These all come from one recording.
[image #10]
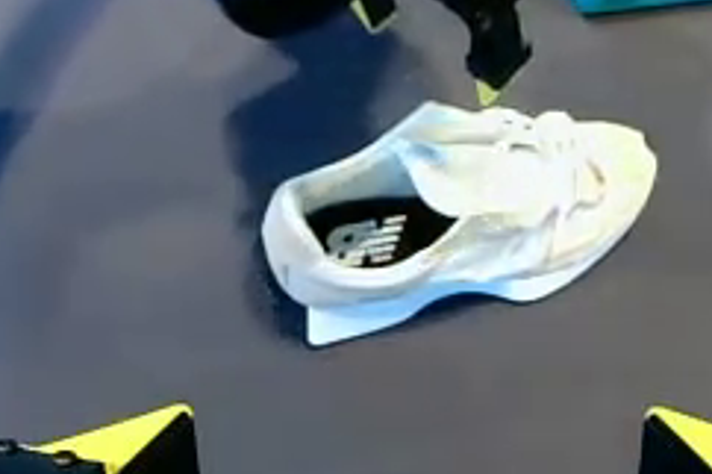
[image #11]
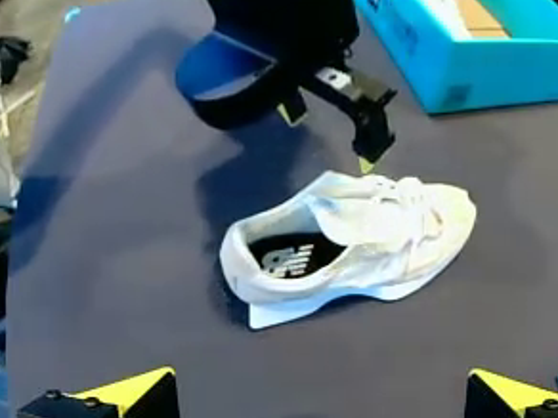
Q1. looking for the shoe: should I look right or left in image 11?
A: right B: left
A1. A

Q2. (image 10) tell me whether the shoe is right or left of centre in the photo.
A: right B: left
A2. A

